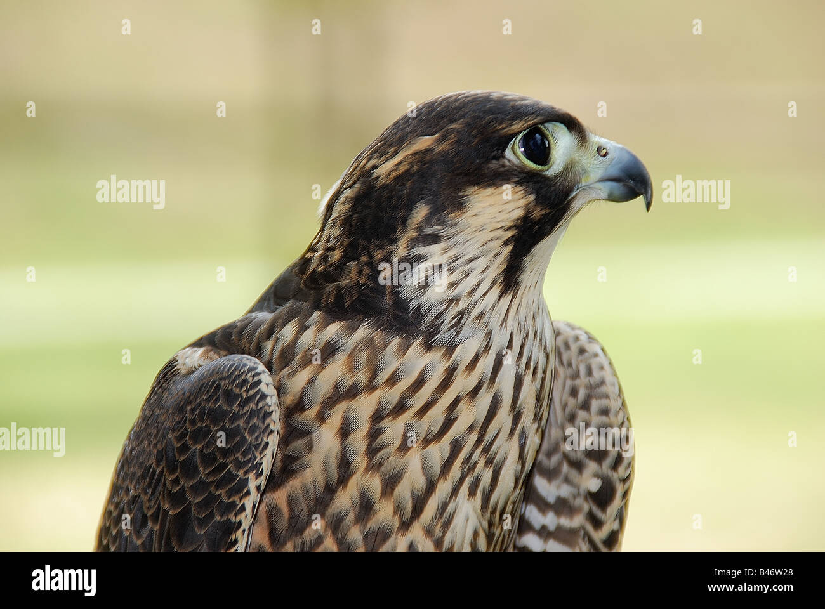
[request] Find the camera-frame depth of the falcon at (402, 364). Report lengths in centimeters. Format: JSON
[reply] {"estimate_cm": 25}
